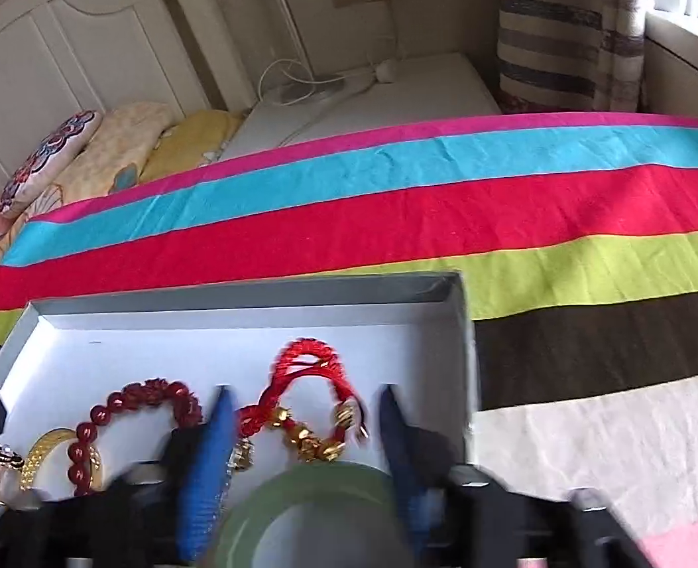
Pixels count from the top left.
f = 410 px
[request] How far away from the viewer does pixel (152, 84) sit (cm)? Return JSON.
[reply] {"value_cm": 91.0}
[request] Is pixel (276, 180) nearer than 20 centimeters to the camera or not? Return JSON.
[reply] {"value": false}
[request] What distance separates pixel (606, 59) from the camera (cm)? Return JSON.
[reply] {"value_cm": 37.2}
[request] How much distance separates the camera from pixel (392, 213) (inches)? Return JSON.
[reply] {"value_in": 9.7}
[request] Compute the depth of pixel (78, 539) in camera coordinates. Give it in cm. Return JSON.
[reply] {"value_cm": 5.4}
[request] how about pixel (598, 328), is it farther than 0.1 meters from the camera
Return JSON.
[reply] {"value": true}
